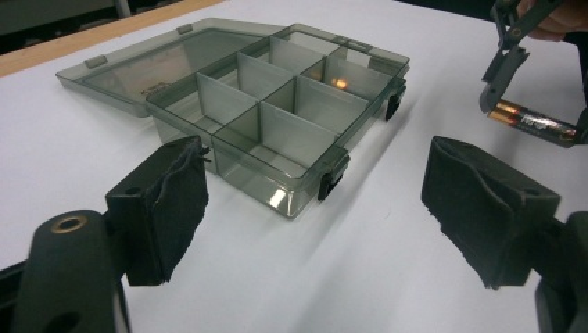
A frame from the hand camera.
depth check: the bare white tabletop at x=291, y=276 beyond the open box at x=271, y=110?
=> nope
Give me the depth of the black-and-copper battery at x=530, y=122. Measure in cm.
=> Roughly 18.8 cm from the viewpoint.
Could you estimate how far the spot at x=126, y=54 is from the camera? Measure in cm.
=> 33.7 cm.
how far away is the spot at x=226, y=185 from the camera in this shot
Measure in cm.
=> Around 21.3 cm.
i need the depth for the spot at x=272, y=251
Measure in cm.
=> It's 17.9 cm away.
Tell me the distance from the viewpoint to the spot at x=587, y=207. Measure in cm.
=> 22.2 cm.
Depth ordering question: the spot at x=88, y=156 in front of the spot at x=359, y=311 relative to the camera?
=> nope
